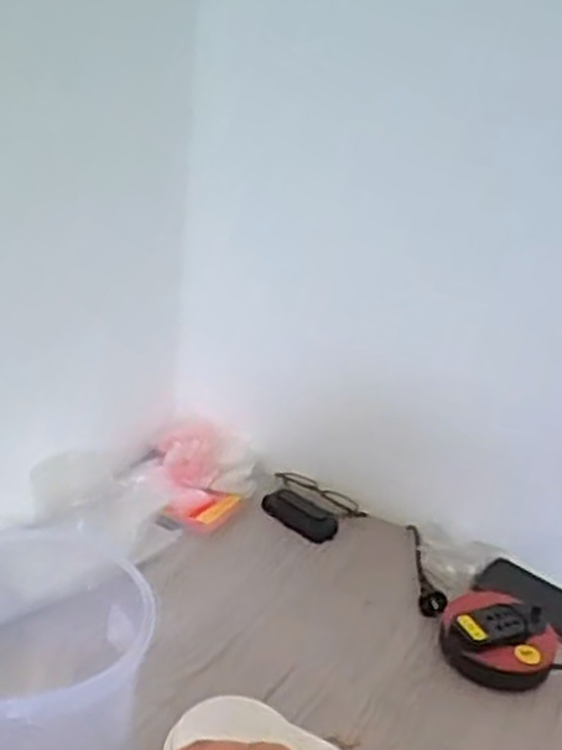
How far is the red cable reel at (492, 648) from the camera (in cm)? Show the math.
Edge pixels: (439, 642), (561, 642)
Physical size ≈ 13.3 cm
Apparent size = 561 − 439 = 122 px
Focal length ≈ 850 px
Distance = focal length × physical size / apparent size = 850 × 13.3 / 122 = 92.7 cm
